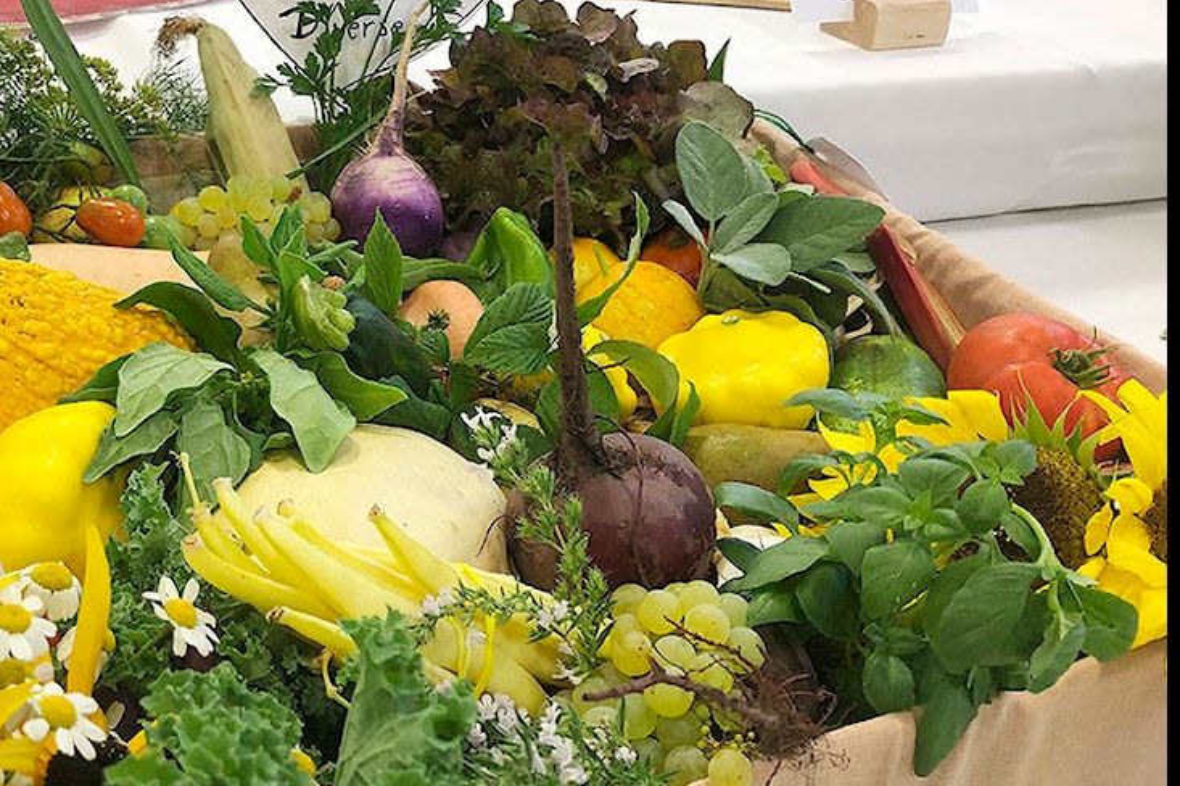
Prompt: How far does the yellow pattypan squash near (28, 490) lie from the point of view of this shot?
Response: 71.3 cm

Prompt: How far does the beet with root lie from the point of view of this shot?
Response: 67.9 cm

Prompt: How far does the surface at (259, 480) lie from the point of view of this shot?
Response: 73.7 cm

